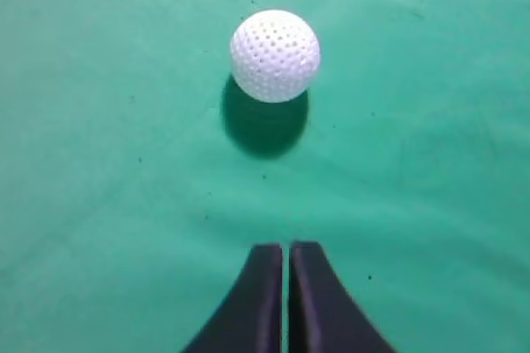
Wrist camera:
The white dimpled ball at pixel x=275, y=49 sideways from the fingers: how far, in metres? left: 0.005m
I'd like to know the vertical offset, gripper frame, from my fingers' line to the white dimpled ball at pixel x=275, y=49. Give it in metres. up: 0.022m
After going 0.2m forward, am I still short of the white dimpled ball at pixel x=275, y=49? (yes/no) no
